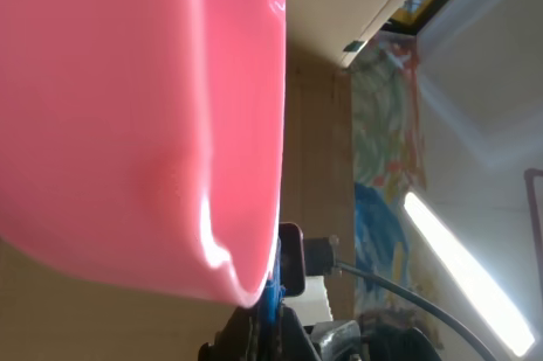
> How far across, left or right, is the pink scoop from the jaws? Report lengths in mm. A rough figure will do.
About 35 millimeters left.
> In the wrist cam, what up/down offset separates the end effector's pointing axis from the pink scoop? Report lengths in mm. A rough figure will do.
A correction of 61 millimeters up.
